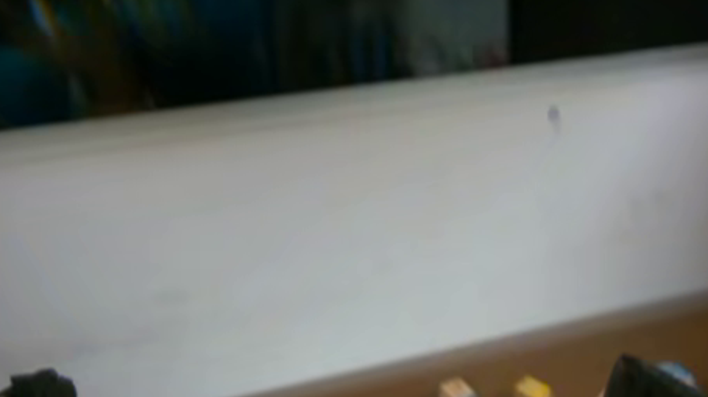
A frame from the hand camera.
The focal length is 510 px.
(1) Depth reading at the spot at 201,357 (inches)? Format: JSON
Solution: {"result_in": 25.1}
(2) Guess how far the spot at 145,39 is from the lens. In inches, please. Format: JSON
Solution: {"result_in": 20.6}
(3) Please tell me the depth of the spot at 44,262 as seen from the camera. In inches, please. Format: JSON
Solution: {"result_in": 21.6}
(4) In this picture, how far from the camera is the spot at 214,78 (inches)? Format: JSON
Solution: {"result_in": 21.8}
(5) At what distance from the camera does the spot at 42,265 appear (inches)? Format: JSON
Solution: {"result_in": 21.6}
